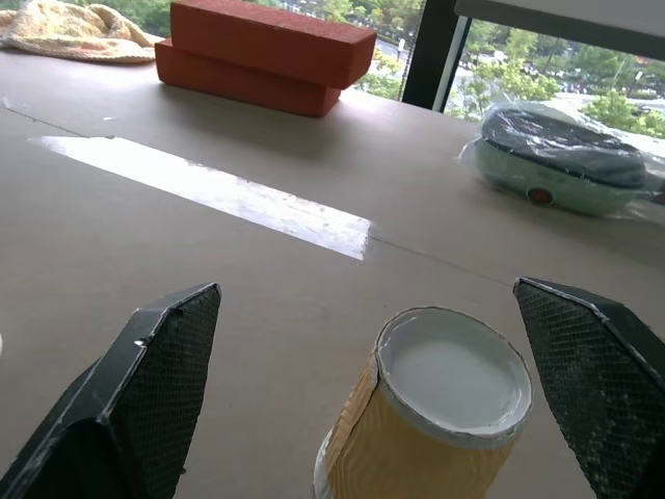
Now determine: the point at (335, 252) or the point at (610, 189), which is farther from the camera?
the point at (610, 189)
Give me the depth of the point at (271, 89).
47.8 centimetres
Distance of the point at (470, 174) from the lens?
42.3 centimetres
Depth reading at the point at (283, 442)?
15.2 centimetres
